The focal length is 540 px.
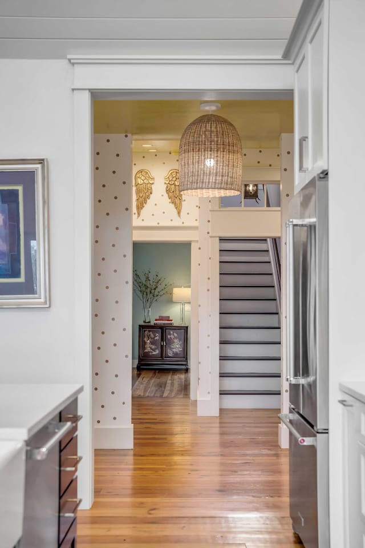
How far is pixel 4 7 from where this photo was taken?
9.06 ft

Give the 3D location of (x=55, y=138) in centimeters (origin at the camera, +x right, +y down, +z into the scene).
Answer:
(-77, -82, 330)

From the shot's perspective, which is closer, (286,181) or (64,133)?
(64,133)

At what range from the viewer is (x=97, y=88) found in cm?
327

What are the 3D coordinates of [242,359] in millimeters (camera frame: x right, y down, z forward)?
(736, 1043, 6633)

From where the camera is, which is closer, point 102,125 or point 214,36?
point 214,36

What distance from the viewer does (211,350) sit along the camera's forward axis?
5.90m

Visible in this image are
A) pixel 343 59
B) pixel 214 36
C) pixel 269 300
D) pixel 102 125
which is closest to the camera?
pixel 343 59

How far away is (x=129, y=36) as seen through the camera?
10.0 ft

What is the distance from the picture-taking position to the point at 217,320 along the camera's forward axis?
19.5ft

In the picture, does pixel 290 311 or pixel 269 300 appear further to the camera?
pixel 269 300

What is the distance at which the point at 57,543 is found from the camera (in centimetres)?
204

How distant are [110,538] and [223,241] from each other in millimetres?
6256

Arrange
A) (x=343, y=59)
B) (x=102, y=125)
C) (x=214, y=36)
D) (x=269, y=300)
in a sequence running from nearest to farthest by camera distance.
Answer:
(x=343, y=59) → (x=214, y=36) → (x=102, y=125) → (x=269, y=300)

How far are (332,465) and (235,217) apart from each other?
389cm

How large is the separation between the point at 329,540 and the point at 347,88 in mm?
1961

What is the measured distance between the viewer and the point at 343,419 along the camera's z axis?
2.32m

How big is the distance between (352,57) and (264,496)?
8.55ft

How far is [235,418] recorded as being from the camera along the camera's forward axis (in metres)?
5.70

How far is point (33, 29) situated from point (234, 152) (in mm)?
1425

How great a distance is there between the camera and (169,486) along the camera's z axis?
3.64m

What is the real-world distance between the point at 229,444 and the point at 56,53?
337 centimetres

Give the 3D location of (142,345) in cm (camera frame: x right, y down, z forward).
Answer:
(-70, 126, 955)
